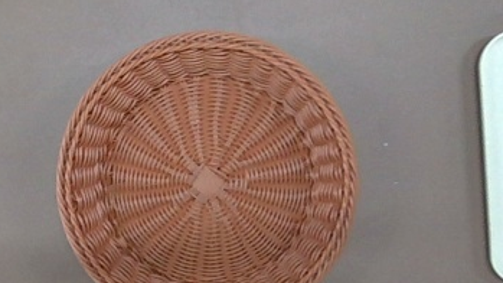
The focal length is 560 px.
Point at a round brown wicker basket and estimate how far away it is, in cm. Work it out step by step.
Location: (206, 165)
Endpoints: (58, 181), (356, 181)
Apparent size = 356 - 58 = 298 px
Real size ≈ 29.0 cm
Distance = focal length × real size / apparent size = 560 × 29.0 / 298 = 54.5 cm
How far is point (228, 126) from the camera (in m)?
0.57
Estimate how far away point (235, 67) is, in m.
0.55
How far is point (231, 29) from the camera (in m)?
0.57
